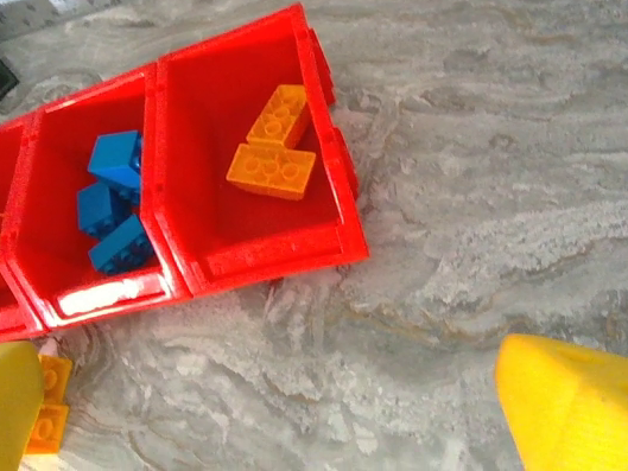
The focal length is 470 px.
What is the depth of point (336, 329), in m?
0.295
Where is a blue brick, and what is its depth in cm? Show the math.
Position in the image: (102, 210)
Edge pixels: (82, 230), (113, 191)
Size in pixels = sqrt((113 - 82)^2 + (230 - 191)^2) = 50 px
Physical size: about 3.9 cm
Distance = focal length * physical size / size in pixels = 470 * 3.9 / 50 = 36.7 cm
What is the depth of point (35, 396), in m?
0.092
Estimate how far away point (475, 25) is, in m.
0.362
